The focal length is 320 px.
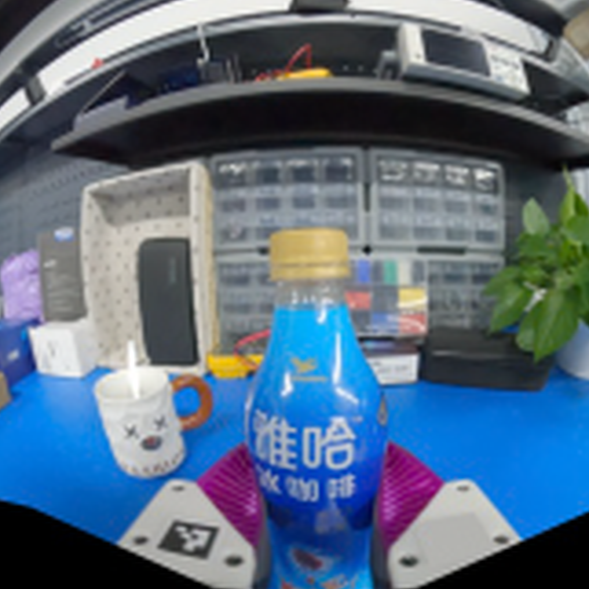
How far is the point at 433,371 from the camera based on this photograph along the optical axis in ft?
1.446

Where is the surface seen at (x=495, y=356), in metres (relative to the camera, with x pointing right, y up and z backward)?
(0.289, -0.088, -0.389)

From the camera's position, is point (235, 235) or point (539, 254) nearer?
point (539, 254)

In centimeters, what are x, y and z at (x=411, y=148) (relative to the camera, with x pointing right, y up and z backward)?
(26.0, 33.7, -63.9)

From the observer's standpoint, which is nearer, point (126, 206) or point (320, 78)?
point (320, 78)

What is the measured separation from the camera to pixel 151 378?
12.18 inches

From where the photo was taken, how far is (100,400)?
0.782 ft

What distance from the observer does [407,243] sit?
0.542 m

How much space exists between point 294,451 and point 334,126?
0.612m

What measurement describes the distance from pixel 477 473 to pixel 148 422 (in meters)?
0.312

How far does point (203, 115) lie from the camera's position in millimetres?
455

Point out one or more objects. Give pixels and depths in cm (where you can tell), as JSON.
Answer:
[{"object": "blue water bottle", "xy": [316, 433]}, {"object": "white mug", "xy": [148, 418], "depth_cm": 24.8}, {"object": "blue desk", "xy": [528, 433], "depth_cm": 27.2}]

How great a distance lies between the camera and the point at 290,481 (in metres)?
0.090

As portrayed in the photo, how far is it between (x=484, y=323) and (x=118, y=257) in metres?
0.750

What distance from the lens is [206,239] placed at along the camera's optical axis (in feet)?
1.714

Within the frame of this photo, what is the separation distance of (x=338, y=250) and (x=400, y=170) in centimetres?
49.6

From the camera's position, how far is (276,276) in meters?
0.103
